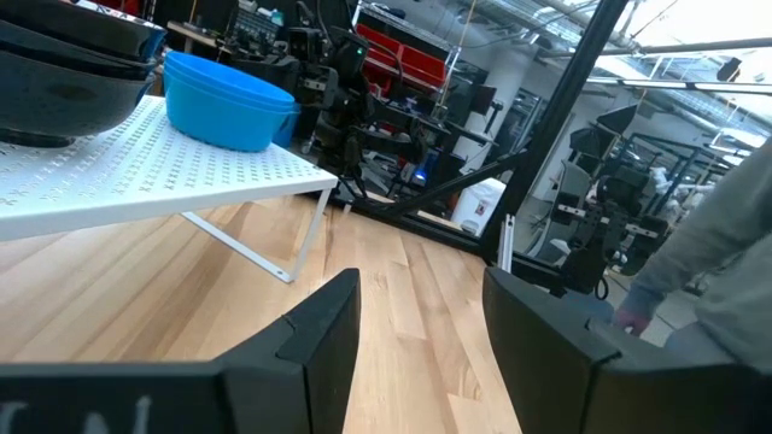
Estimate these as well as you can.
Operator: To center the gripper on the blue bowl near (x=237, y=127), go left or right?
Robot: left
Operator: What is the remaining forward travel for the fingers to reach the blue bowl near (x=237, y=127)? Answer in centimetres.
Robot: 24.7
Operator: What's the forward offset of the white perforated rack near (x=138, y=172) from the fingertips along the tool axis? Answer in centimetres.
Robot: 14.4
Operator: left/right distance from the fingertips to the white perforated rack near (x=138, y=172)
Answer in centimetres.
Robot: 17.0 left
